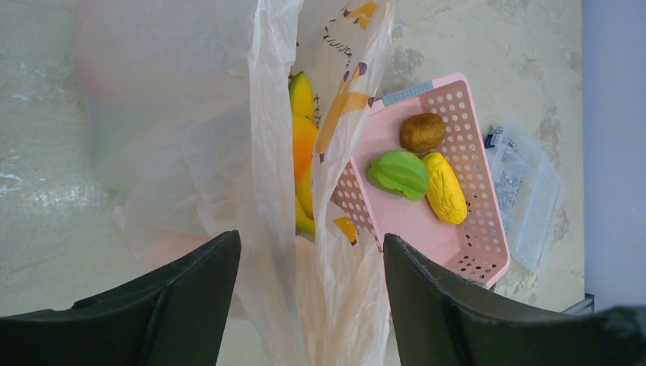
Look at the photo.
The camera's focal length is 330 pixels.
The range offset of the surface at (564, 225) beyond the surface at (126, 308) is 65.6 cm.
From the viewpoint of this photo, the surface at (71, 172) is 29.0 cm away.
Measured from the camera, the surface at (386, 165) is 41.0 cm away.
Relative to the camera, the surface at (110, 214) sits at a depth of 30.5 cm.
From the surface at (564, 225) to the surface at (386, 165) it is 56.0 cm.
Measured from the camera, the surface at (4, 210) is 26.9 cm away.
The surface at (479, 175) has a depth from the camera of 46.3 cm.
